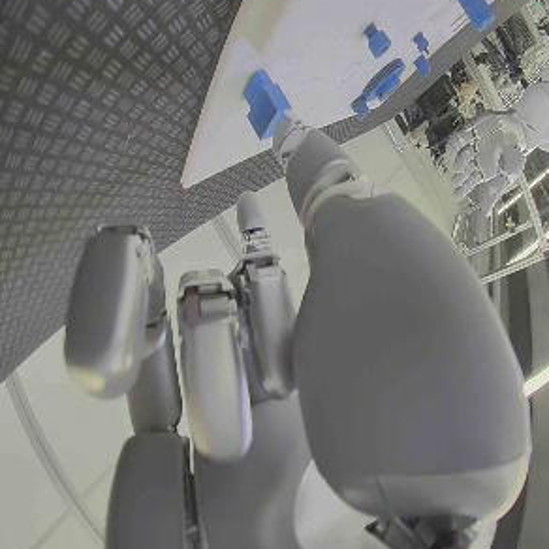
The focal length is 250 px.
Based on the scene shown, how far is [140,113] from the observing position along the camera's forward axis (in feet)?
0.326

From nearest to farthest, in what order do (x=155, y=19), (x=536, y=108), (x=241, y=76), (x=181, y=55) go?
(x=155, y=19)
(x=181, y=55)
(x=241, y=76)
(x=536, y=108)

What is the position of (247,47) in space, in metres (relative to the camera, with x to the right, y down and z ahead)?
(-0.015, -0.079, 0.095)

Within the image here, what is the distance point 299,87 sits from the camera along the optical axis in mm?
158

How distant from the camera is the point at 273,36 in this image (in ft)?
0.308

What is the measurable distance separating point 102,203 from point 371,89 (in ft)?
0.906

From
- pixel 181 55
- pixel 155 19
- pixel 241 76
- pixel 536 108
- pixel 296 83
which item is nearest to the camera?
pixel 155 19

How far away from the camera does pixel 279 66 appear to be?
120 millimetres

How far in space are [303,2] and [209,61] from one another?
0.047 meters

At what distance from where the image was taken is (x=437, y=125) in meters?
1.462

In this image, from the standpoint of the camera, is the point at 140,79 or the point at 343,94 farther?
the point at 343,94

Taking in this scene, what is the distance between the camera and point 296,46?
0.108 metres

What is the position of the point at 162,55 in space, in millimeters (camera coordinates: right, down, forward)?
(-47, -66, 81)

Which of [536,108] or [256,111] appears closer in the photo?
[256,111]

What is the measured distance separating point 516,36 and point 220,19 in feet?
3.050

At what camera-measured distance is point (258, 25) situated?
0.085m

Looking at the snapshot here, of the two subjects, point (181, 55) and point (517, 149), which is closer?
point (181, 55)

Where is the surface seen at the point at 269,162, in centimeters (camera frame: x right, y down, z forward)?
(-0.9, -11.8, 32.7)

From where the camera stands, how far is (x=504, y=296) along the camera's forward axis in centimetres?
196.8

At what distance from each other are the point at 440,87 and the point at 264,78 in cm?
200.2

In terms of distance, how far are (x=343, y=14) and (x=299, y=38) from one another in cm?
2.5

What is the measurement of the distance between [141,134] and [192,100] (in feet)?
0.095

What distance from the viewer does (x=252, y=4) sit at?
77mm
